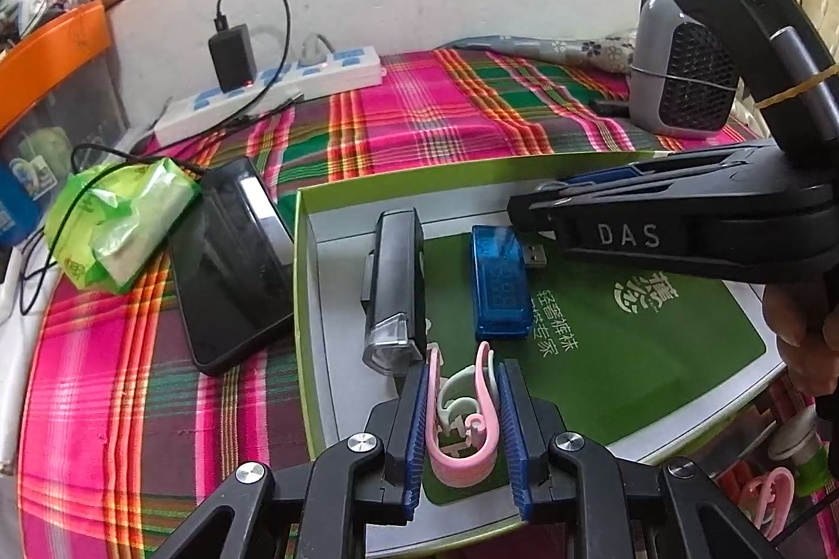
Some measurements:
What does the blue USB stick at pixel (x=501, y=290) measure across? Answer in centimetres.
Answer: I'd say 2.2 centimetres.
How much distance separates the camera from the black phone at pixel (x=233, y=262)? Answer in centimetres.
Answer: Estimated at 17.0 centimetres.
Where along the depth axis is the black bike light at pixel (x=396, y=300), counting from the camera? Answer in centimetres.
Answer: About 12.5 centimetres.
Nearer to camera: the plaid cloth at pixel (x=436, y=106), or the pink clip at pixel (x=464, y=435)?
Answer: It's the pink clip.
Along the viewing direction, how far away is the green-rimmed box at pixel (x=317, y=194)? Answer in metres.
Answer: I'd say 0.155 metres.
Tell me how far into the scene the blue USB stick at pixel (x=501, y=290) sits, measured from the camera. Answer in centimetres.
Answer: 14.5 centimetres, roughly.
